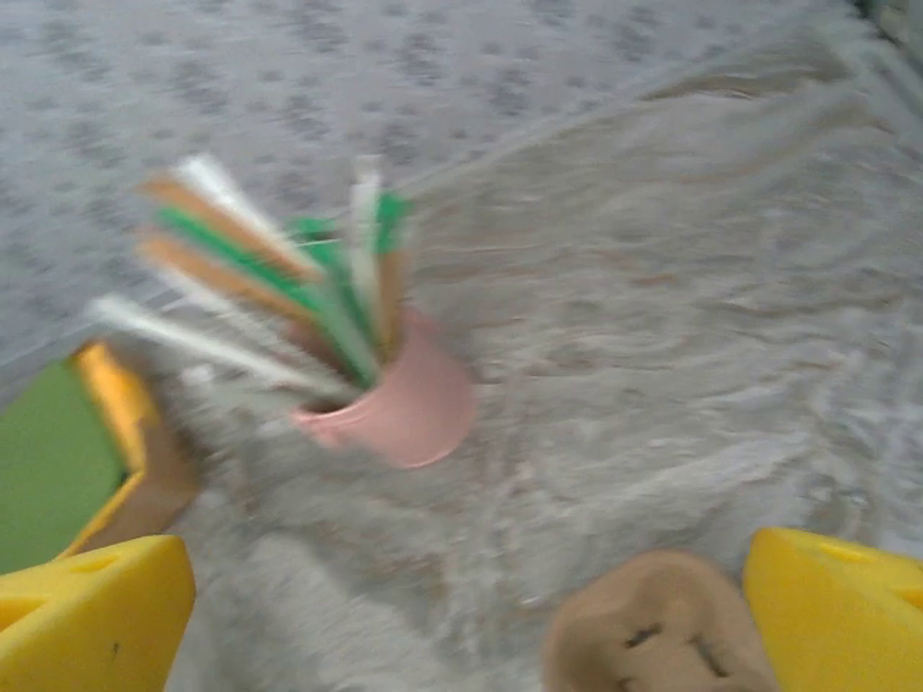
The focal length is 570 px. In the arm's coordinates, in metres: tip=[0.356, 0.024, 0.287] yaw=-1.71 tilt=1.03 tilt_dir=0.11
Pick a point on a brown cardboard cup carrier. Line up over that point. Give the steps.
Brown cardboard cup carrier: pixel (656, 636)
Spot straight below the gripper: (657, 640)
Gap right in the image ≈ 0.000 m
Gap up in the image ≈ 0.002 m
Image right, in the arm's axes = (cos(yaw), sin(yaw)) = (cos(-1.71), sin(-1.71)) = (-0.139, -0.990)
Image up, in the arm's axes = (-sin(yaw), cos(yaw)) = (0.990, -0.139)
Move = gap right × image right + gap up × image up = 0.000 × (-0.139, -0.990) + 0.002 × (0.990, -0.139) = (0.002, 0.000) m
New position = tip + move = (0.356, 0.024) + (0.002, 0.000) = (0.358, 0.024) m
Length of the move = √(0.002² + 0.000²) = 0.002 m
Already lined up (within 0.02 m)? 0.002 < 0.02, so yes
